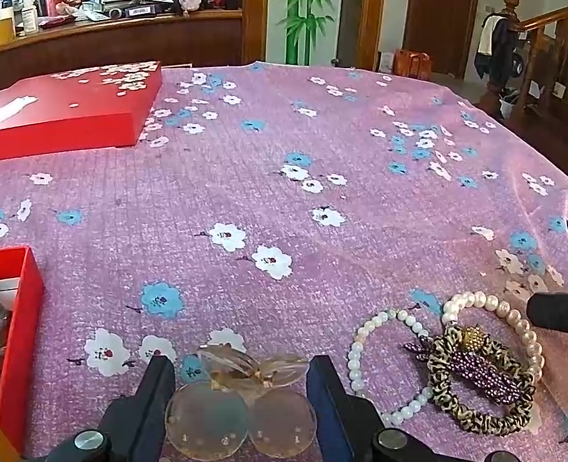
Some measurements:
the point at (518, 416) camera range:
6.0 inches
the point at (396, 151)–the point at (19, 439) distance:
15.7 inches
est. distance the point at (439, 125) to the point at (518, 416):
16.1 inches
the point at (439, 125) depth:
18.8 inches
